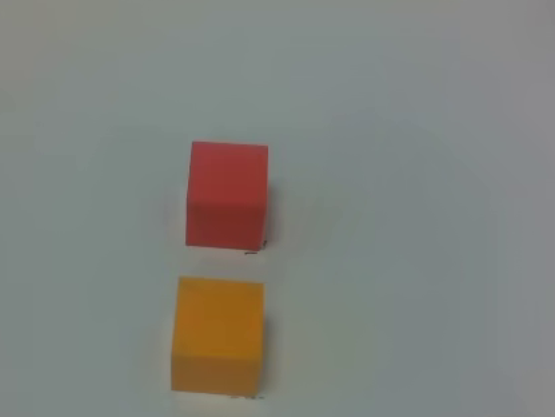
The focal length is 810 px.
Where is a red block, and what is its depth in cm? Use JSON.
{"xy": [230, 194], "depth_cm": 41.0}
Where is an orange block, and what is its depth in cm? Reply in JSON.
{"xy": [219, 332], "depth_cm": 36.7}
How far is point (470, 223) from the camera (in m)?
0.46
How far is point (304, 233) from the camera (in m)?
0.45
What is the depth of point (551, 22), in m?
0.56
